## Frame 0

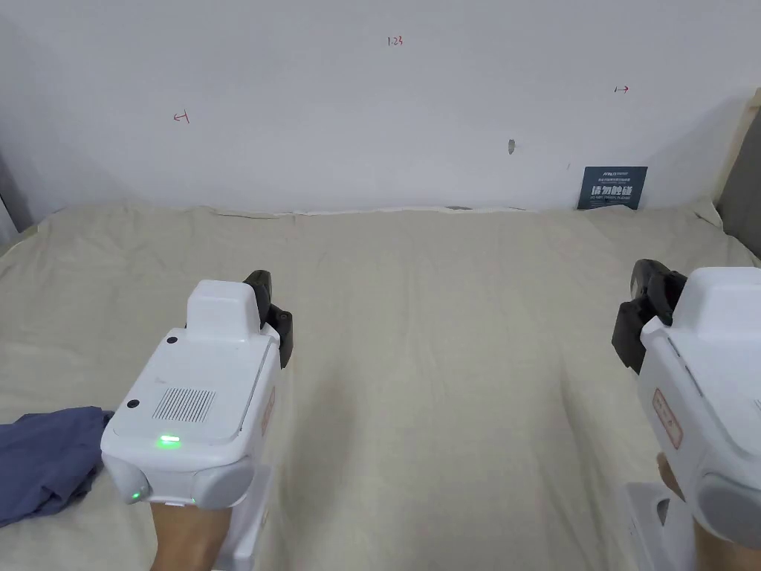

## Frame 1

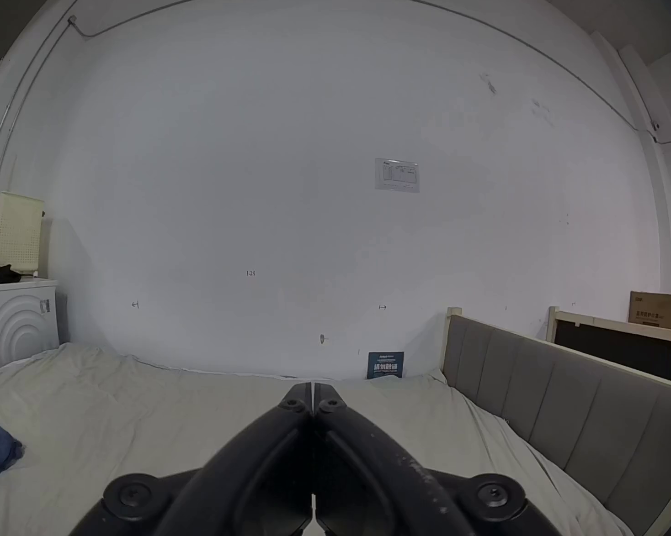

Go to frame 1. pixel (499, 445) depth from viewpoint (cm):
50.5
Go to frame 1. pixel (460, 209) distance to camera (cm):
124.8
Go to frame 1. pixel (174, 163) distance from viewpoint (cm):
110.9
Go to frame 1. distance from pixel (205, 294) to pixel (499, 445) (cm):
128.3
